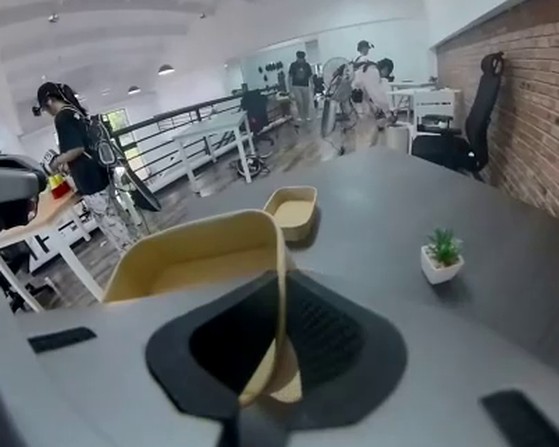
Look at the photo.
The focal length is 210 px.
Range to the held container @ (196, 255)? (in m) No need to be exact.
It's 0.18 meters away.
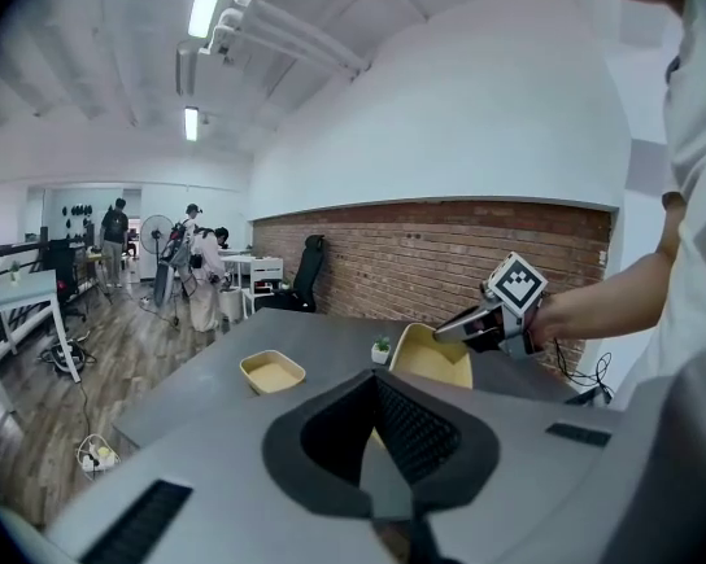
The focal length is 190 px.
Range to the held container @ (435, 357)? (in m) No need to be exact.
It's 0.32 meters away.
